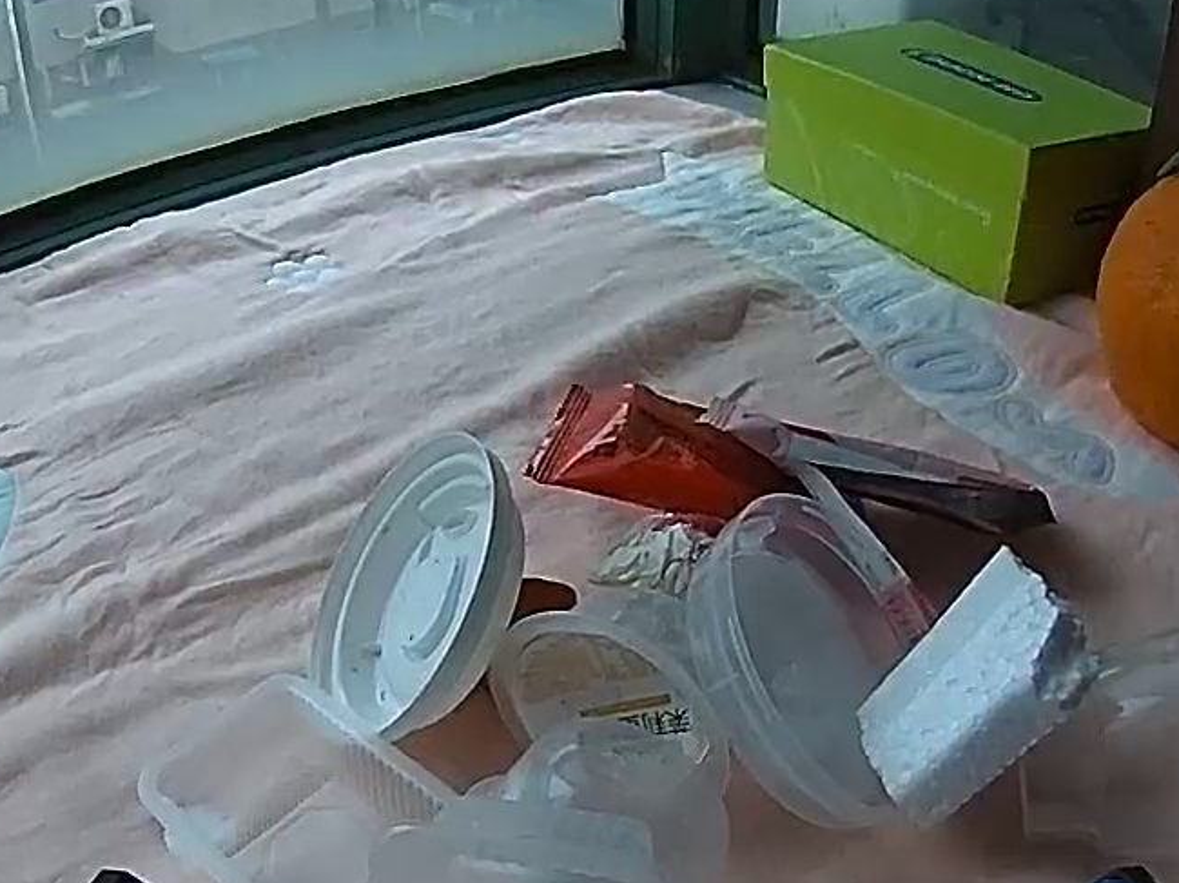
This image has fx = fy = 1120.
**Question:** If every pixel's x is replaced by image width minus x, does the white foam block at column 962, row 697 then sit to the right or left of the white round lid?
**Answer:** left

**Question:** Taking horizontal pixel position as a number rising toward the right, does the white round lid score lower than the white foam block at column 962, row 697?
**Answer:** yes

